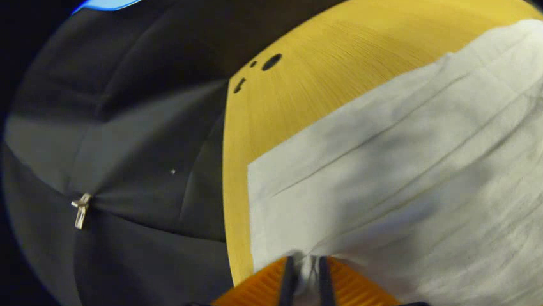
1. Is it the point at <164, 299> or the point at <338, 260> that's farther from the camera?
Options: the point at <164, 299> | the point at <338, 260>
the point at <164, 299>
2. The point at <414, 173> nearer to the lens than the point at <368, 283>?
Options: No | Yes
No
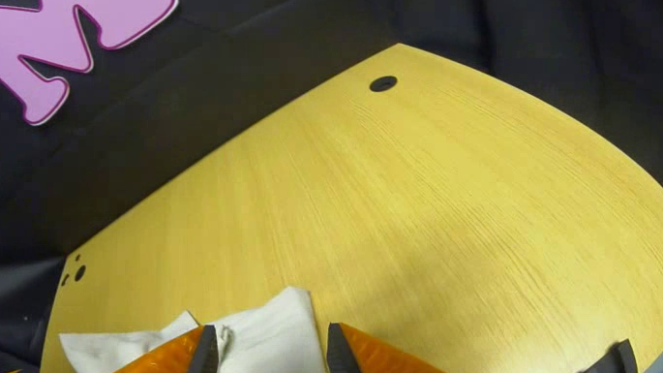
3. Is it the point at <444, 207> or the point at <230, 92> that's farther from the camera?
Options: the point at <444, 207> | the point at <230, 92>
the point at <230, 92>
4. The point at <422, 196> nearer to the lens than the point at <98, 276>?
Options: No | Yes
Yes
